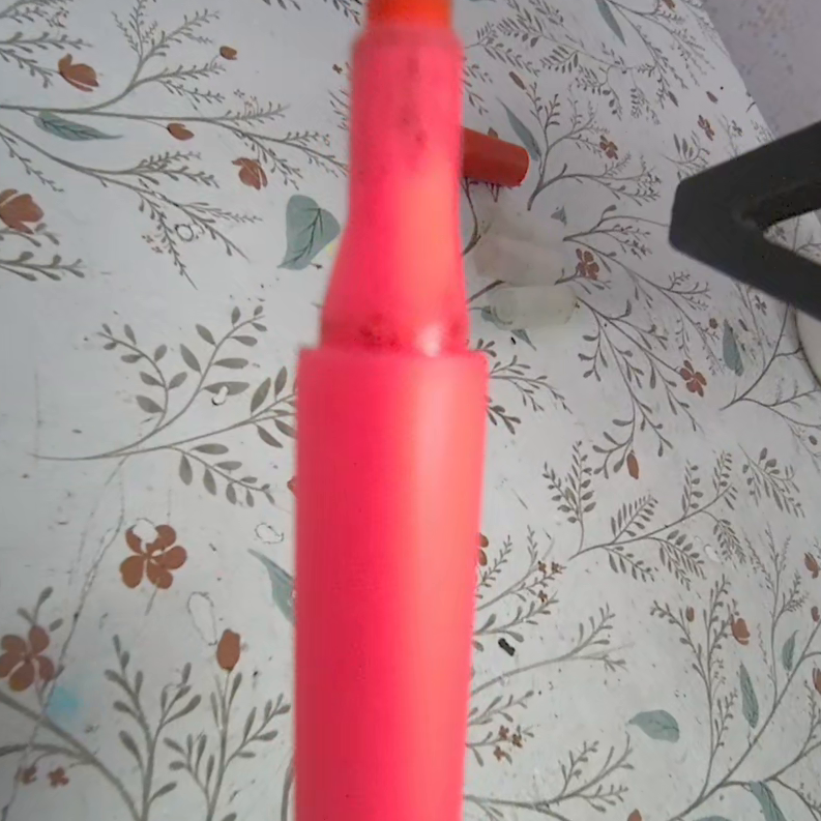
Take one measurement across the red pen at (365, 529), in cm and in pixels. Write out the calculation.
Real size ≈ 1.5 cm
Edges: (295, 528), (476, 532)
Apparent size = √((476 − 295)² + (532 − 528)²) = 181 px
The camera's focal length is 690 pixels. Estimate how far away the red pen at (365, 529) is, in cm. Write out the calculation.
Depth = focal length × real size / apparent size = 690 × 1.5 / 181 = 5.7 cm
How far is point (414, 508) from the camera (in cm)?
5.4
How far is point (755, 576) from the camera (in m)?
0.316
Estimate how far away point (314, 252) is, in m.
0.236
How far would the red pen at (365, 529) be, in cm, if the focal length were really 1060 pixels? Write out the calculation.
Depth = focal length × real size / apparent size = 1060 × 1.5 / 181 = 8.8 cm
